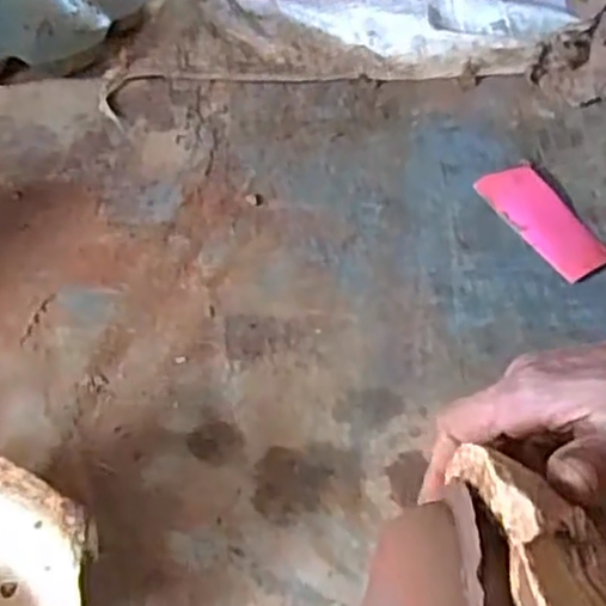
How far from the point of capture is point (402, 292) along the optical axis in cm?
56.1

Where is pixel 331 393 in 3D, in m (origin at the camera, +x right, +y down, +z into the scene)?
(0.018, 0.058, 0.515)

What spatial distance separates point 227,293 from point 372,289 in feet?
0.330

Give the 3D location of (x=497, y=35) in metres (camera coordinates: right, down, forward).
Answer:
(0.171, -0.236, 0.701)

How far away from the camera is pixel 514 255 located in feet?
1.902

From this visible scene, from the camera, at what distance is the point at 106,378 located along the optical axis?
52.0 cm

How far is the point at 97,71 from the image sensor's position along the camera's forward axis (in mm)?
685

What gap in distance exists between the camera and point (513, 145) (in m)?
0.641

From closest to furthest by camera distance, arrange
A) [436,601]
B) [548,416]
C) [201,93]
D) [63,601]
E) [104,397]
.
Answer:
1. [436,601]
2. [548,416]
3. [63,601]
4. [104,397]
5. [201,93]

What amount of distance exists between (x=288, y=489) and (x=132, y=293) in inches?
7.03

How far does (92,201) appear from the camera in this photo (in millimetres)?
607

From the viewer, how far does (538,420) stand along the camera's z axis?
1.195 feet

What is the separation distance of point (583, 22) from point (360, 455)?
1.475 ft

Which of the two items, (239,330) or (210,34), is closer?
(239,330)

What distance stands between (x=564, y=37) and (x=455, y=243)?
0.248 metres

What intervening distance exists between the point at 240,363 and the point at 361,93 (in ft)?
0.914

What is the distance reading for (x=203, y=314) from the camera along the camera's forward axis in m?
0.547

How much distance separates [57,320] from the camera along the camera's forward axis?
54.3 cm

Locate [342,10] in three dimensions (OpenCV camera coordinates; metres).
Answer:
(0.035, -0.262, 0.710)

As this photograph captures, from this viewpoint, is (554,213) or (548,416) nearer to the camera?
(548,416)

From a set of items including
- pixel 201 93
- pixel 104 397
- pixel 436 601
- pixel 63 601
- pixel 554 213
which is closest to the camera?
pixel 436 601

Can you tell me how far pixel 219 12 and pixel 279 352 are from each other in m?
0.361

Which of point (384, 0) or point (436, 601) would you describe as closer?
point (436, 601)
